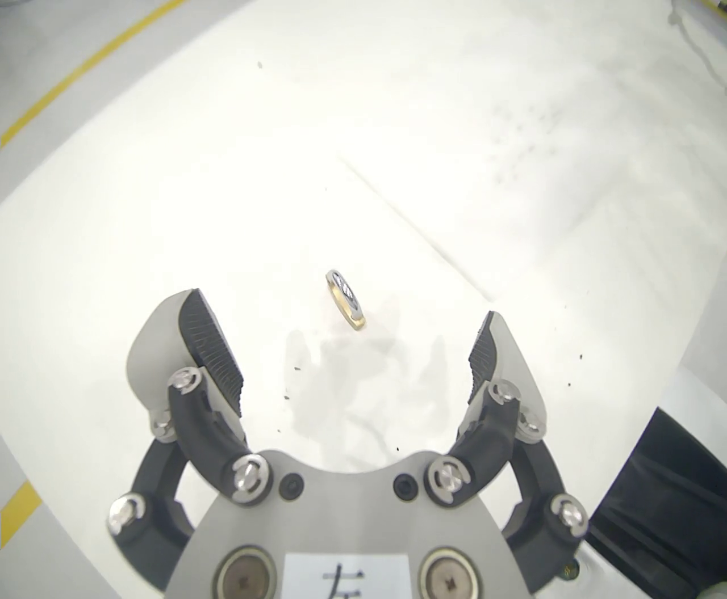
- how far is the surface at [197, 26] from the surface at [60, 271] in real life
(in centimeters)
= 30.9
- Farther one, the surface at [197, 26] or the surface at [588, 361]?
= surface at [197, 26]
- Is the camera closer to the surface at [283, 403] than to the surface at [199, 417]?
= No.
